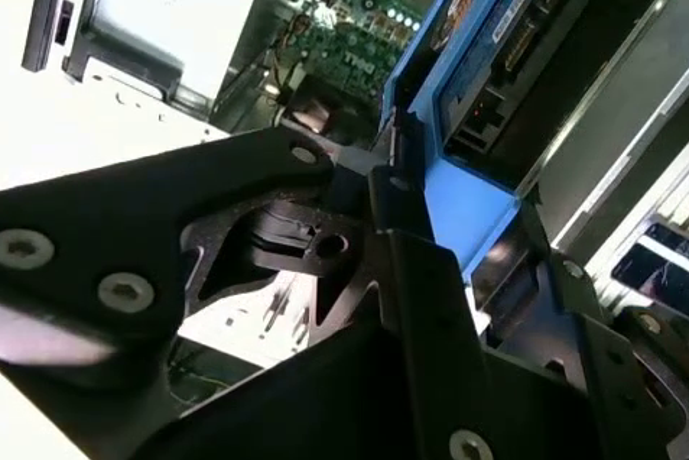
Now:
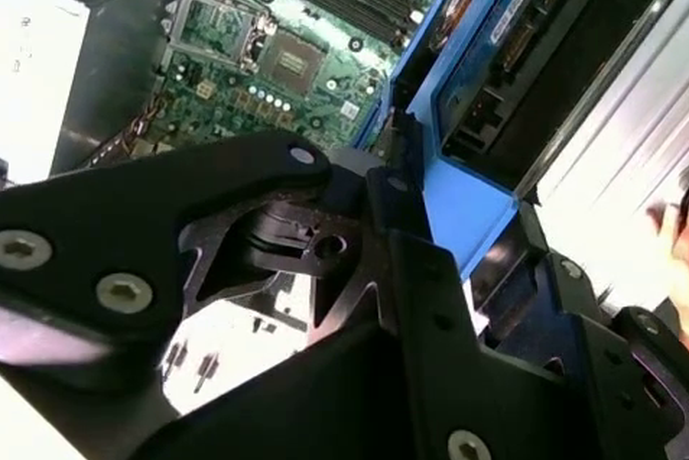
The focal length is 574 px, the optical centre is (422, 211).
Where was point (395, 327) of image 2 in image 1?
on the gripper
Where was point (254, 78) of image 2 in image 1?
[393, 1]
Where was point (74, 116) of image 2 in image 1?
[251, 16]
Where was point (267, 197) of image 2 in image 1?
on the gripper
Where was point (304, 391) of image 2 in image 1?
on the gripper
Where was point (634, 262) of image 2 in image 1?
out of view
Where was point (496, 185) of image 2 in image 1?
moved
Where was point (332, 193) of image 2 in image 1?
on the gripper
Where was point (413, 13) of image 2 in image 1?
out of view
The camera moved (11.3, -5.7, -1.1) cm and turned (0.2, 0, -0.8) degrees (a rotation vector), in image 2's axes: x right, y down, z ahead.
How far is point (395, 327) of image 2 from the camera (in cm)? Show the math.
Same point in image 1: it moves with the camera, so can't triangulate
Depth ≈ 8.0 cm
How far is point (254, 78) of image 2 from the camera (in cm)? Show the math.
Same point in image 1: (393, 1)
Lens distortion: small
With the camera's turn undone = (393, 1) rotated by (-0.2, 0, 0.8) degrees = (396, 3)
Shift in x = 396 - 254 = 142 px
Pixels from centre = 396 - 422 = -26 px
Depth = (focal length * move right - pixels from centre * move ahead) / shift = (574 * 11.3 - (-26) * (-1.1)) / 142 = (6486.2 - 28.6) / 142 = 6457.6 / 142 = 45.5 cm
